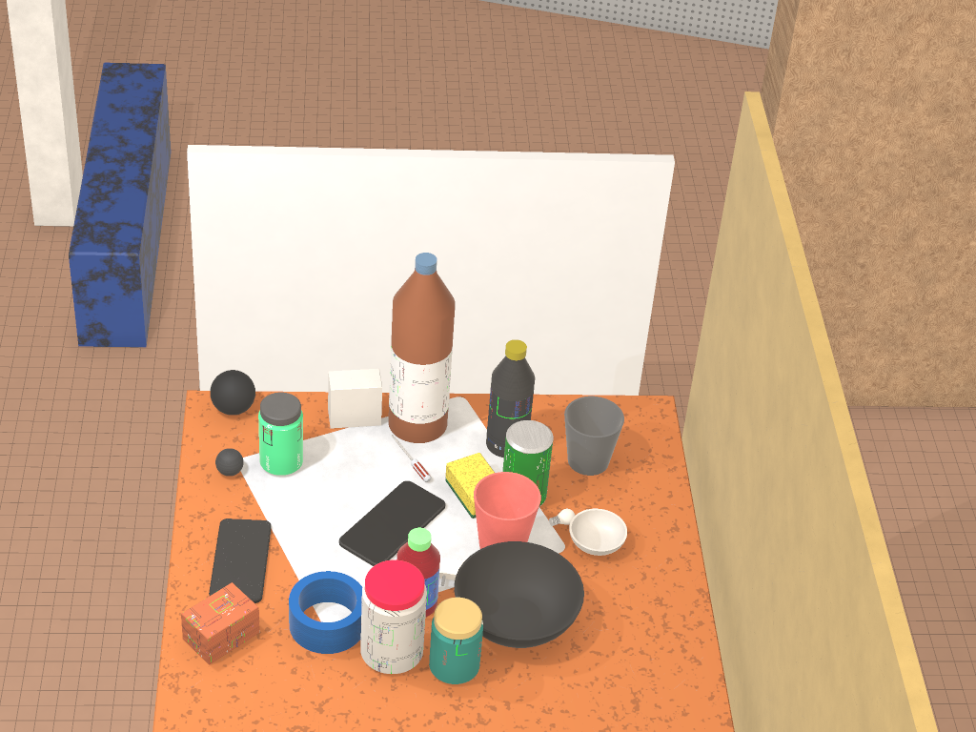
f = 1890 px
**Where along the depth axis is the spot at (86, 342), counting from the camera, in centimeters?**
383

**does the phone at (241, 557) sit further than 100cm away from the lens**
yes

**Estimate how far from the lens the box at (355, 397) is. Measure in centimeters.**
275

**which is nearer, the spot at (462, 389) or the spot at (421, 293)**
spot at (421, 293)

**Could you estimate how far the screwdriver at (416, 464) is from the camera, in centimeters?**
272

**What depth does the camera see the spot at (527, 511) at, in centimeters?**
261

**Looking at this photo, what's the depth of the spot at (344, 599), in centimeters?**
252

